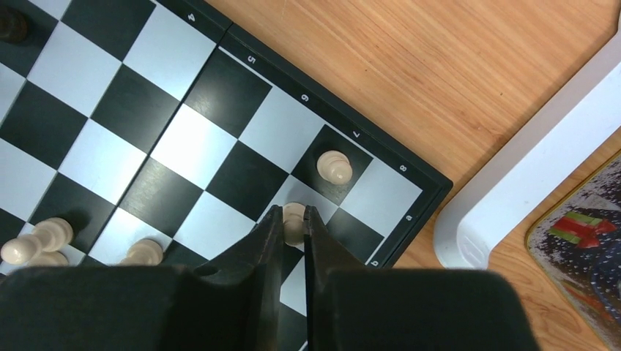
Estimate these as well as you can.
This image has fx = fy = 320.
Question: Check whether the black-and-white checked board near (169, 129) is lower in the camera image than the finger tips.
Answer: no

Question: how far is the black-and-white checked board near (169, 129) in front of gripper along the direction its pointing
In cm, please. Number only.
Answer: 4

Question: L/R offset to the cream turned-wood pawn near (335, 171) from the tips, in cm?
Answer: right: 2

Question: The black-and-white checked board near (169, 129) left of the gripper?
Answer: yes

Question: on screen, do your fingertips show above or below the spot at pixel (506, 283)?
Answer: above

